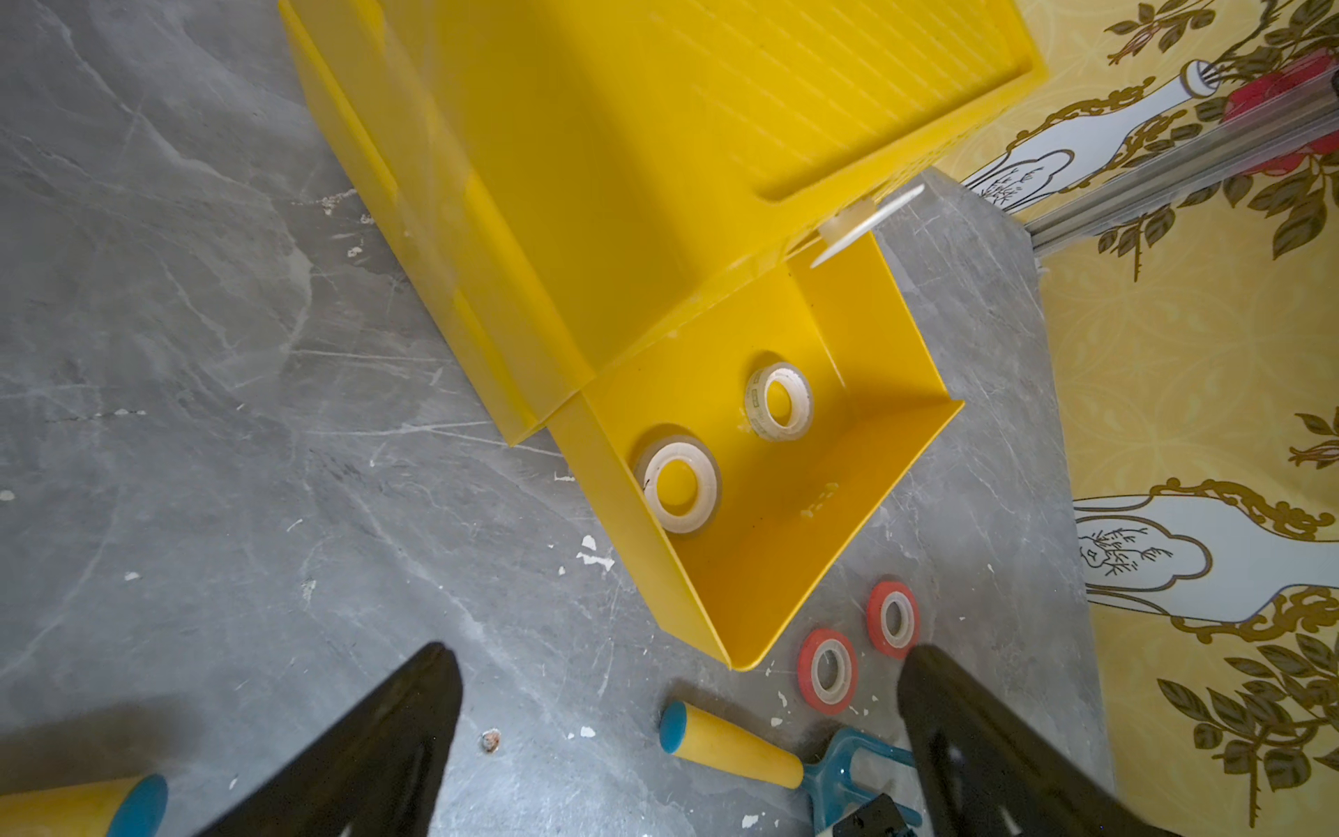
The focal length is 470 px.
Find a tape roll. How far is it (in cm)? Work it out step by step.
Location: (778, 373)
Opposite edges: (778, 363), (778, 441)
Apparent span = 441 - 363 = 78 px
Actual span: about 4.2 cm
Depth = focal length * actual span / apparent span = 470 * 4.2 / 78 = 25.3 cm
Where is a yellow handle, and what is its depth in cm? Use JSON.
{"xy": [704, 739], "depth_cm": 26.9}
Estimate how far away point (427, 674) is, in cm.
9.1
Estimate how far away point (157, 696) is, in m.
0.191
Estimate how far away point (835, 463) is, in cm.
26.7
